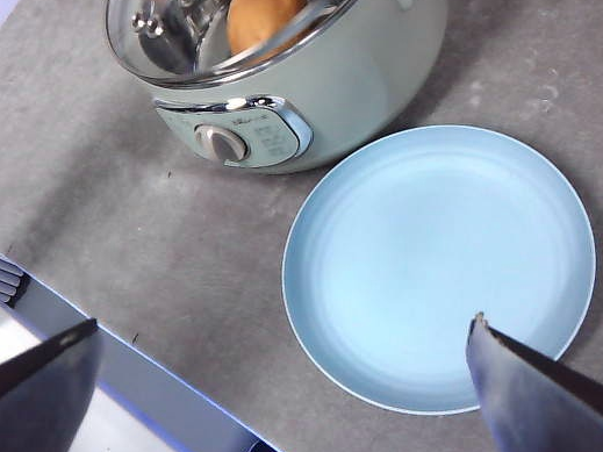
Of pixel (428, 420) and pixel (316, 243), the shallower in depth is pixel (428, 420).
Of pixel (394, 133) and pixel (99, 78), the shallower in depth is pixel (394, 133).
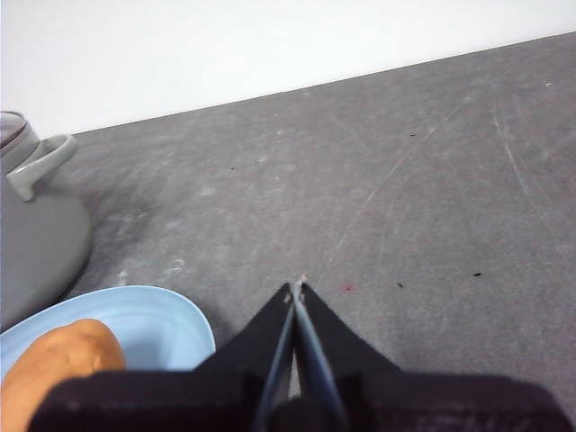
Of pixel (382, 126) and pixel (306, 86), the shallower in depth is pixel (382, 126).
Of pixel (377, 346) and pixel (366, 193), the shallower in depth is pixel (377, 346).
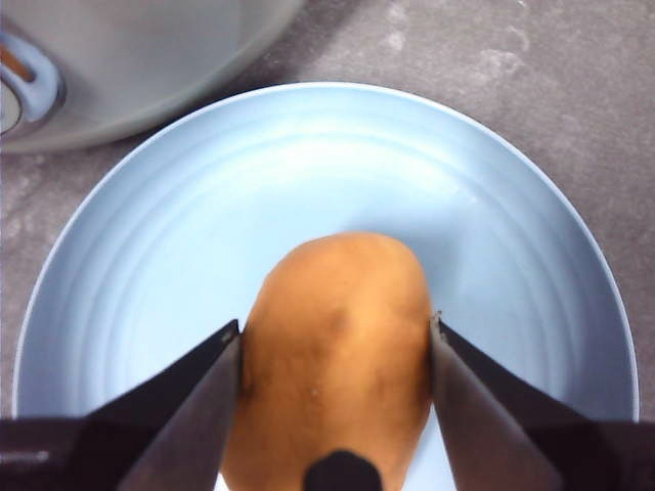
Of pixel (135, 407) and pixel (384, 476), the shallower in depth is pixel (135, 407).
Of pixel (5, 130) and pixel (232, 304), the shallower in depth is pixel (5, 130).
